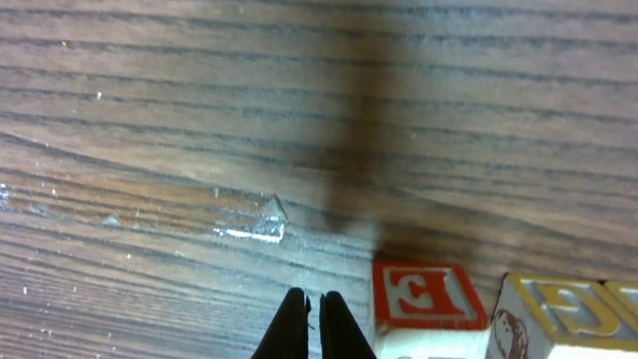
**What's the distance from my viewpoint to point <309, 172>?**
~10.7 cm

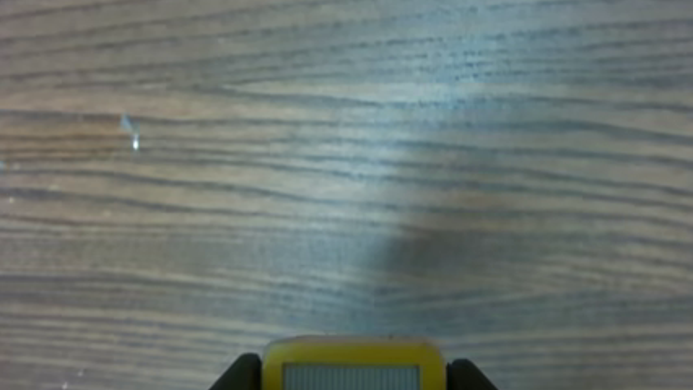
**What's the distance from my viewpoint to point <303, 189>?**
~19.3 cm

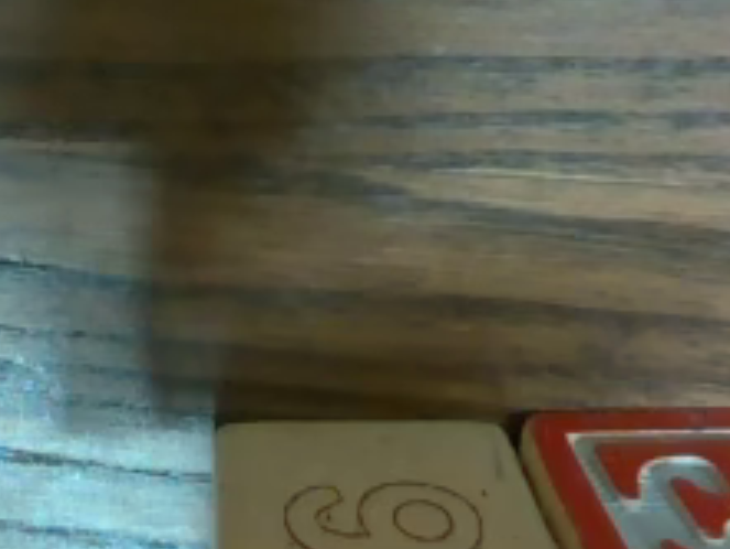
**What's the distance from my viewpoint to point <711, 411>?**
~11.7 cm

